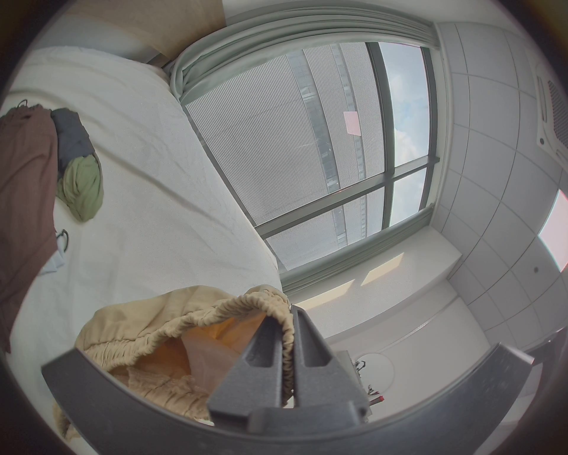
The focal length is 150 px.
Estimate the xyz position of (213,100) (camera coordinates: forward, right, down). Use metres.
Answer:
(0.820, -0.492, -0.888)

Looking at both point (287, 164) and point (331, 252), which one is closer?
point (287, 164)

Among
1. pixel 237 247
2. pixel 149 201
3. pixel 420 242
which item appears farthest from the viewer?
pixel 420 242

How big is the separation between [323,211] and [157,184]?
4.523ft

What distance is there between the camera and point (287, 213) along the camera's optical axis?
1.594 m

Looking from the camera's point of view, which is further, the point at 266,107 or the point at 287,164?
the point at 287,164

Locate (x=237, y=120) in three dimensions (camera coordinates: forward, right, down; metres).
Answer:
(0.959, -0.341, -0.787)

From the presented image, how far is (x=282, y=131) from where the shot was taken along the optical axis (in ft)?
3.579

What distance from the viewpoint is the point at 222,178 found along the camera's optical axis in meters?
1.206

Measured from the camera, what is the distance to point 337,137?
1.209 m

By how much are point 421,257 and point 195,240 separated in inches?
106.64

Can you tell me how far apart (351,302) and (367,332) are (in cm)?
81.0

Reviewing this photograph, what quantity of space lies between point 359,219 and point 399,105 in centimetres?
136.0

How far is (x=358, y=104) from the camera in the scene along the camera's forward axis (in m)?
1.033

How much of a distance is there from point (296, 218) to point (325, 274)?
972mm

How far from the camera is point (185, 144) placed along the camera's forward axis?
0.668m

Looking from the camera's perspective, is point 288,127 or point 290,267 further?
point 290,267

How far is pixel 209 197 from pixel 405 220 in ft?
8.006

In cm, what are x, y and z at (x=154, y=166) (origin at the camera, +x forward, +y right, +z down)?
(40.2, -43.8, -20.8)

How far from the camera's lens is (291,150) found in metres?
1.207

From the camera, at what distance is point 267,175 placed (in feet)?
4.262

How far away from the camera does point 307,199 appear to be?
1.558 metres

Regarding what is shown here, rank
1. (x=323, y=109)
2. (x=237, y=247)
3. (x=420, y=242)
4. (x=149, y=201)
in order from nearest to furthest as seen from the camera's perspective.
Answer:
(x=149, y=201), (x=237, y=247), (x=323, y=109), (x=420, y=242)
